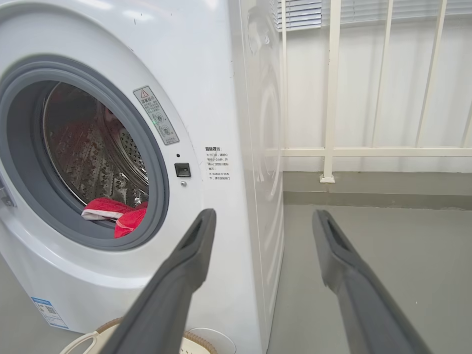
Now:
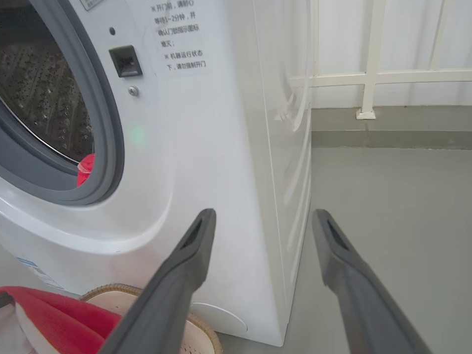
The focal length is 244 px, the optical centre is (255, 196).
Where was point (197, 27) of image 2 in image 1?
[227, 164]
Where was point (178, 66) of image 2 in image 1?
[215, 178]
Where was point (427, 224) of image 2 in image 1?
[375, 268]
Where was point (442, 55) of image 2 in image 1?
[382, 137]
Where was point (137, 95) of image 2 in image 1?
[185, 186]
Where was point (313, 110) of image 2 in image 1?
[285, 173]
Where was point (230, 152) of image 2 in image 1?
[237, 218]
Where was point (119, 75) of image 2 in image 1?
[177, 175]
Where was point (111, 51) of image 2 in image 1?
[175, 164]
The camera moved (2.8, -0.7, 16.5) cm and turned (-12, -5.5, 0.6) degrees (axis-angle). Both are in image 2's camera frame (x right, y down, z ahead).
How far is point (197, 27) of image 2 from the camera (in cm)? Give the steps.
Match in image 1: (227, 164)
Lens distortion: small
With the camera's turn undone = (227, 164) rotated by (12, 5.5, -0.6) degrees = (249, 110)
Parallax in y = 110 - 27 = 83 px
Pixels from centre = 110 - 196 = -86 px
Depth = (focal length × move down - pixels from centre × move ahead) / parallax = (244 × (-0.7) - (-86) × 16.5) / 83 = (-170.8 - (-1419)) / 83 = 1248.2 / 83 = 15.0 cm
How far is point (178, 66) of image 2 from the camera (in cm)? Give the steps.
Match in image 1: (215, 178)
Lens distortion: small
With the camera's turn undone = (215, 178) rotated by (12, 5.5, -0.6) degrees = (237, 126)
Parallax in y = 126 - 66 = 60 px
Pixels from centre = 126 - 196 = -70 px
Depth = (focal length × move down - pixels from centre × move ahead) / parallax = (244 × (-0.7) - (-70) × 16.5) / 60 = (-170.8 - (-1155)) / 60 = 984.2 / 60 = 16.4 cm
